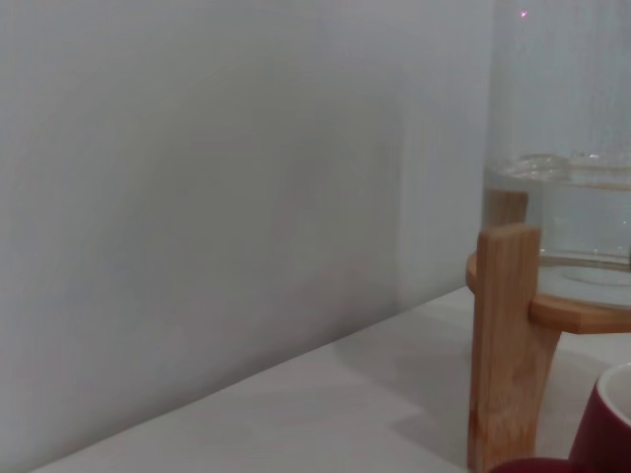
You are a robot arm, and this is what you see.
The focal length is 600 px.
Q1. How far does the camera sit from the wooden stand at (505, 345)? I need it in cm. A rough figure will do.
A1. 33 cm

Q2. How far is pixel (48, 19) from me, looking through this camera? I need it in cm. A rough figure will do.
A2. 32 cm

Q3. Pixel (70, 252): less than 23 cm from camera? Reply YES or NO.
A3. NO

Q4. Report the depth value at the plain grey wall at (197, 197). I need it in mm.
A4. 408 mm

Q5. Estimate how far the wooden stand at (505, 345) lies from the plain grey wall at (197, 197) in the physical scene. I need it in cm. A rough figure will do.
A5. 22 cm

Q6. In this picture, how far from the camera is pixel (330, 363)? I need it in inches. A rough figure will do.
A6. 19 in

